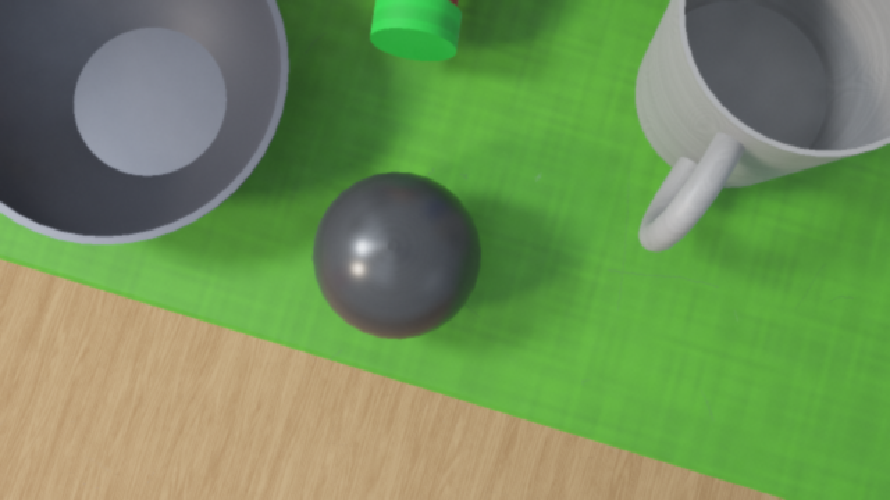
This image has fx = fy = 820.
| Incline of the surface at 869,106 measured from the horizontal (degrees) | 86° |
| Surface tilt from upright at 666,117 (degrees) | 4° |
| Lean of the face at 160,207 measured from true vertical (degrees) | 40° |
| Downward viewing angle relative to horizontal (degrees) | 84° |
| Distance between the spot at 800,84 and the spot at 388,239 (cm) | 17.0 centimeters |
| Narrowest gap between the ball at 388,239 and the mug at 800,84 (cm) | 5.2 centimeters |
